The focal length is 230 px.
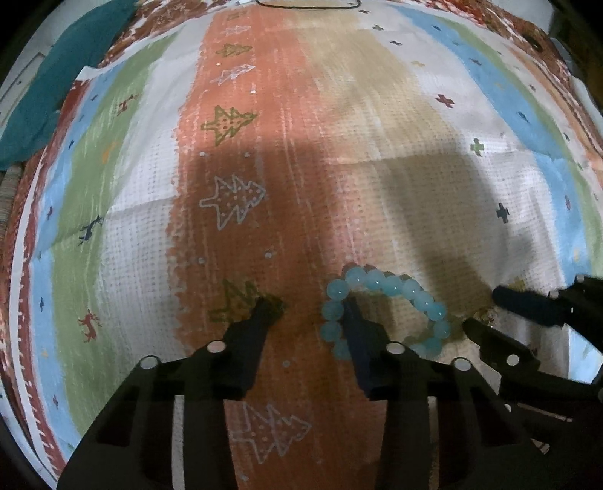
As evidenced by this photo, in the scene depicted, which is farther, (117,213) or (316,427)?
(117,213)

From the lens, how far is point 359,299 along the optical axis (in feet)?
0.373

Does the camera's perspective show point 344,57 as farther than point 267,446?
Yes

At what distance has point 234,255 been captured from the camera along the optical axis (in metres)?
0.122

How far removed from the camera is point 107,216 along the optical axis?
0.430 ft

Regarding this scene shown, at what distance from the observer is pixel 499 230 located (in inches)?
4.76

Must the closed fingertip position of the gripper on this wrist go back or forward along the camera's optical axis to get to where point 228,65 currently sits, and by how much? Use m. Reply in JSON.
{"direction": "forward", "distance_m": 0.036}

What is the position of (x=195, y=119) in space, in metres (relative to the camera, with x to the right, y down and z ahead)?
(-0.087, -0.102, 0.148)

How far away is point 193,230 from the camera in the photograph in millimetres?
125

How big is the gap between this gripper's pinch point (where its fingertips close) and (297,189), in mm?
70

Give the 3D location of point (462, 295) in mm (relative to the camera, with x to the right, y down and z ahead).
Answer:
(94, 28, 114)

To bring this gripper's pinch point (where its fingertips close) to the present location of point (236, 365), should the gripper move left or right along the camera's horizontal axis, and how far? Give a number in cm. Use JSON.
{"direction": "left", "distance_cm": 2.4}

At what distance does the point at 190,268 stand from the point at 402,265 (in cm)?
11.8

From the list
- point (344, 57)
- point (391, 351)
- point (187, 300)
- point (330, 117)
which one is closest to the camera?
point (391, 351)

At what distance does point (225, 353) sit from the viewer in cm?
7.5

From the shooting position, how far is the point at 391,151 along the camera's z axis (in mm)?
137

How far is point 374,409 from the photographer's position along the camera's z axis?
0.100 m

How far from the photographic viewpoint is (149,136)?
0.484 ft

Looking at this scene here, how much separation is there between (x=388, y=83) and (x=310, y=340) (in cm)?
20.7

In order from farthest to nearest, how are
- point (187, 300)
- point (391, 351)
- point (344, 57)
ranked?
point (344, 57), point (187, 300), point (391, 351)

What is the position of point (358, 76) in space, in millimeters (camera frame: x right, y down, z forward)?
(47, -150, 158)

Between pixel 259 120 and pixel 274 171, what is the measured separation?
0.048 metres

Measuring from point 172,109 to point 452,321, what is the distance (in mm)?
268

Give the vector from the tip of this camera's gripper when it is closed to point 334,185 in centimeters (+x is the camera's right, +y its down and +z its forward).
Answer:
(1.7, -7.2, 0.1)

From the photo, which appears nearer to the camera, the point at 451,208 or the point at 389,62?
the point at 451,208

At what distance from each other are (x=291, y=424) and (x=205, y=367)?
62 millimetres

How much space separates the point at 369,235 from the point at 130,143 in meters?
0.213
